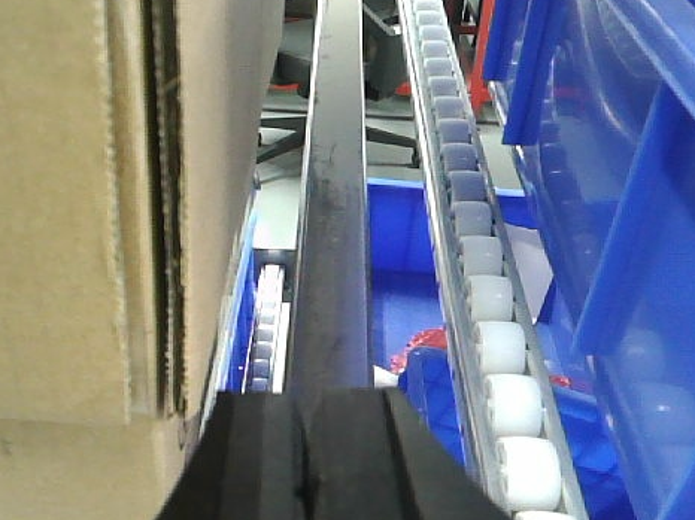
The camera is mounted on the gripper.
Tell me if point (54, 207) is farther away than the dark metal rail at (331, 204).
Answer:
No.
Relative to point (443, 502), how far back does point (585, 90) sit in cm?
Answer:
31.4
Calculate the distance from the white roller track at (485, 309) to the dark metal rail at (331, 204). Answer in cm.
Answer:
11.5
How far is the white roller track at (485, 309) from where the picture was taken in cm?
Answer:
43.9
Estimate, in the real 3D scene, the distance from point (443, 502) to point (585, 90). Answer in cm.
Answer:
35.4
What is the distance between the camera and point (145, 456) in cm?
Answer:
18.8
